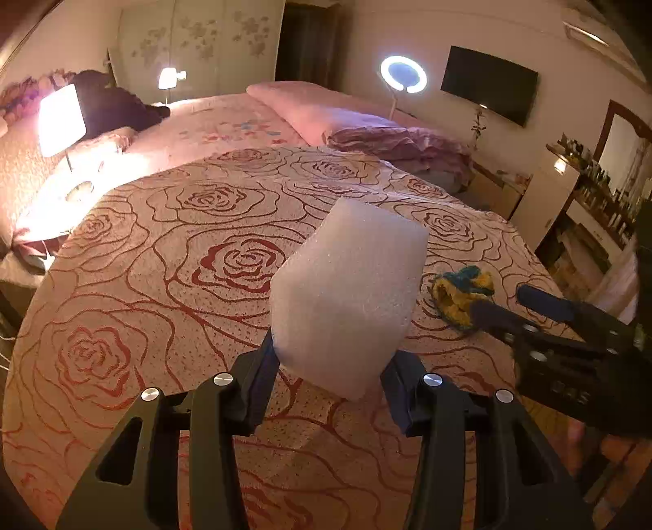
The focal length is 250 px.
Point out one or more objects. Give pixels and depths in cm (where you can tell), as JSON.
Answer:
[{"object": "wad", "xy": [460, 294], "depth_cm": 15.6}, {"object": "bright lamp", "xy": [61, 118]}, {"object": "rose-patterned bedspread", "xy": [163, 285], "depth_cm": 14.9}, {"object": "white foam block", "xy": [346, 294], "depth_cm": 7.3}]

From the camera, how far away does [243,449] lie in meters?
0.094

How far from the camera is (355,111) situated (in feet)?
2.836

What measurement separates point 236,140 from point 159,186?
64.4 cm

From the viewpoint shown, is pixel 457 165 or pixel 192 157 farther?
pixel 457 165

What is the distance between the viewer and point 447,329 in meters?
0.167

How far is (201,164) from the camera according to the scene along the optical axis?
315mm

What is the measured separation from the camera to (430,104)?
6.536 feet

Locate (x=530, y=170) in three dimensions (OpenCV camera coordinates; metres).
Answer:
(1.601, -0.787, 1.355)

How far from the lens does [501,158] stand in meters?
1.559

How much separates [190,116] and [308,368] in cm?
152.7

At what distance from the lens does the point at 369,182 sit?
363 mm

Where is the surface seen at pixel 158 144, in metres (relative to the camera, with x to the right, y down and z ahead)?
(-0.647, -0.491, 0.725)

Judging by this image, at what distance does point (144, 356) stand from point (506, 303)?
0.294 meters

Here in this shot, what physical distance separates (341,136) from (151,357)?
0.740m

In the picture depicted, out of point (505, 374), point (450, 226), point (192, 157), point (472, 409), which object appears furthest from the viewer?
point (192, 157)

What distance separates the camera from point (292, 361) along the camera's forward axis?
0.100 m

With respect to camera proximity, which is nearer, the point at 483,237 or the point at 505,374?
the point at 505,374
